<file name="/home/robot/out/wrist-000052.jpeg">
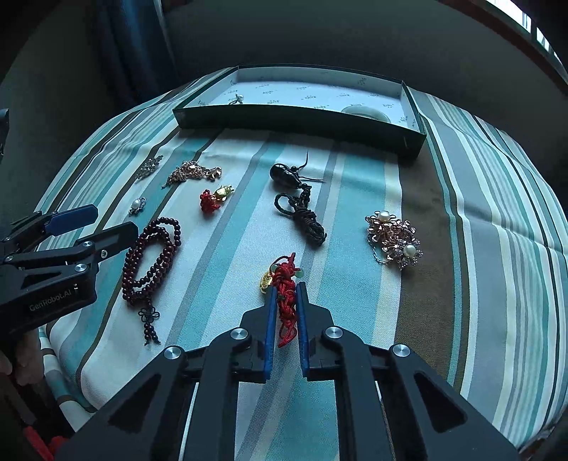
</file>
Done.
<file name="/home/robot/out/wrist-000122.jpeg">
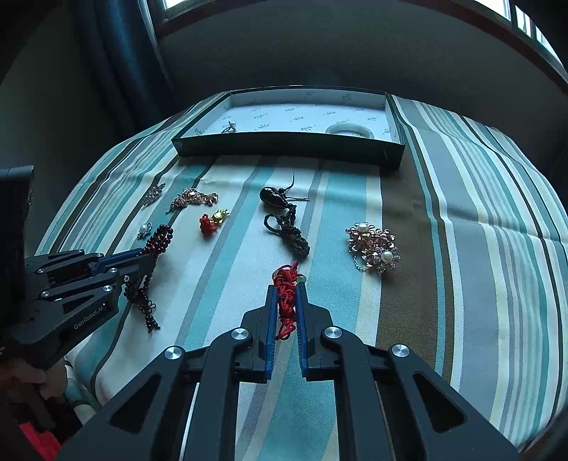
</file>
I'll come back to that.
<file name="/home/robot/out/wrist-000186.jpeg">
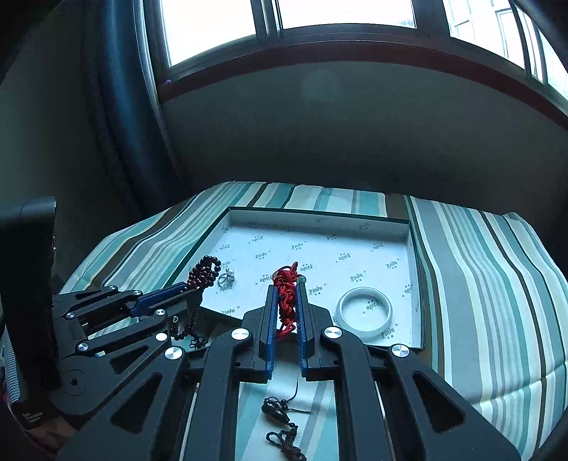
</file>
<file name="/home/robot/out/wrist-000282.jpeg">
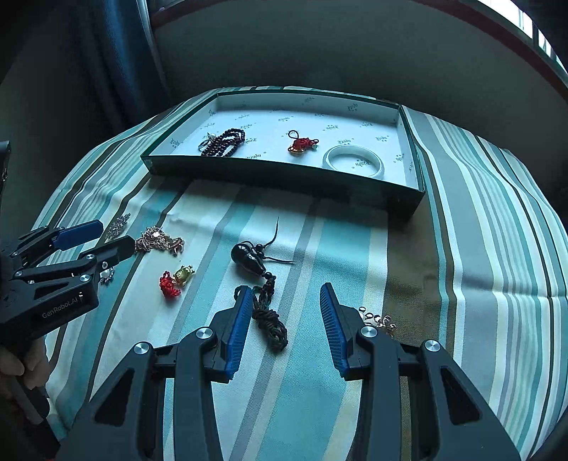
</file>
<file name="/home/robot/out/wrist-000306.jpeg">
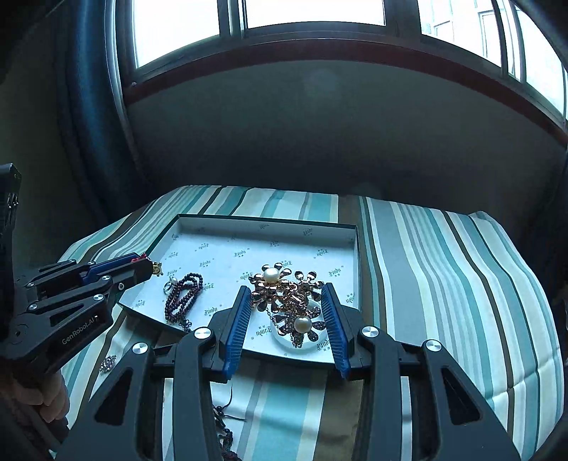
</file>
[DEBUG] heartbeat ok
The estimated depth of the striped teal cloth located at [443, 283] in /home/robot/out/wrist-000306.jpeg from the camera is 26 centimetres.
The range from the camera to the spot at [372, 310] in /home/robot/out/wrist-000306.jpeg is 25 centimetres.
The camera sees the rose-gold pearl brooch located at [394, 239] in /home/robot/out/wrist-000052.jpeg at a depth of 15 centimetres.
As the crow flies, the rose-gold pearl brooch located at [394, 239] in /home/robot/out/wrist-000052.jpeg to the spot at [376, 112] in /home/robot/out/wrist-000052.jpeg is 21 centimetres.
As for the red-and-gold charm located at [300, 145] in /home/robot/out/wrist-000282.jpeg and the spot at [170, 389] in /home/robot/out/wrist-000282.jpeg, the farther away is the red-and-gold charm located at [300, 145] in /home/robot/out/wrist-000282.jpeg.
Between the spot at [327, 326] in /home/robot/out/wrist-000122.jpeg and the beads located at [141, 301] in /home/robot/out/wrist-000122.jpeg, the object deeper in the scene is the beads located at [141, 301] in /home/robot/out/wrist-000122.jpeg.
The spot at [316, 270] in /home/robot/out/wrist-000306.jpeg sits 31 centimetres from the camera.
